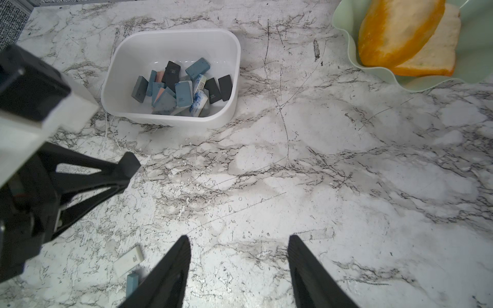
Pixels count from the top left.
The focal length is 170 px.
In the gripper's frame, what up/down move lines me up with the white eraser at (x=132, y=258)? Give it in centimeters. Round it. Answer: 19 down
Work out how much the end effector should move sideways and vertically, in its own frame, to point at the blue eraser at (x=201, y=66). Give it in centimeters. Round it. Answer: 8 to the left and 7 up
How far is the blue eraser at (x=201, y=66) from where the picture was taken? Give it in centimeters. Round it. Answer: 35
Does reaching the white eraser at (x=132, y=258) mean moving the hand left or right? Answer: left
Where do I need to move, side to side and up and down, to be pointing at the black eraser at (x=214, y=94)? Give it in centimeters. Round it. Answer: 5 to the left and 3 up
